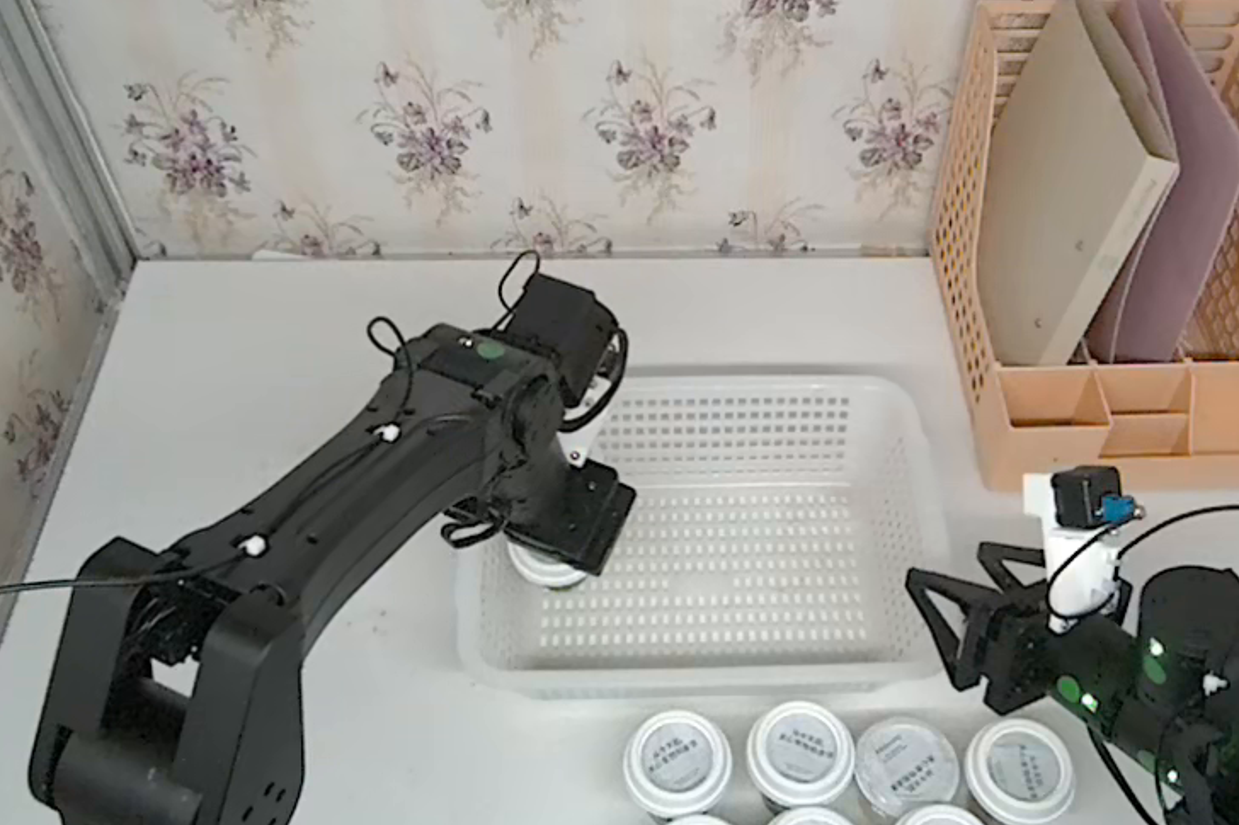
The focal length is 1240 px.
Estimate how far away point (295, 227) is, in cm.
124.0
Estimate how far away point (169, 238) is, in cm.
124.7
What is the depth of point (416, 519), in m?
0.602
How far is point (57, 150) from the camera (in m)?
1.126
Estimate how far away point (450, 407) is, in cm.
62.3
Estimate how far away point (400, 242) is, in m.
1.253
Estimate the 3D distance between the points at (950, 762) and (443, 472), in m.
0.440
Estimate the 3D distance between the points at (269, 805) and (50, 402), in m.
0.770
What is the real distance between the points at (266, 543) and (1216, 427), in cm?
83.4
